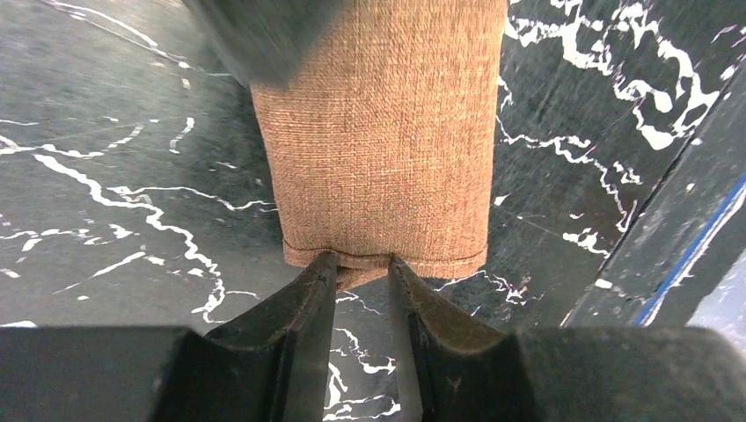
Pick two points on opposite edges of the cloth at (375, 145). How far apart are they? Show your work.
Real span ≈ 6.6 cm
Edges: (266, 145), (493, 145)
Span in the image = 493 − 266 = 227 px
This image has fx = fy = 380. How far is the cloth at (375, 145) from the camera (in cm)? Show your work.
Depth = focal length × real span / span in the image = 380 × 6.6 / 227 = 11.0 cm
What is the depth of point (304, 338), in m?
0.08
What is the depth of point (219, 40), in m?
0.07
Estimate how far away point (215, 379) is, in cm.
4.1
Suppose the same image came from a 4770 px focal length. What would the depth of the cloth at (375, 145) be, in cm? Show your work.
Depth = focal length × real span / span in the image = 4770 × 6.6 / 227 = 138.7 cm
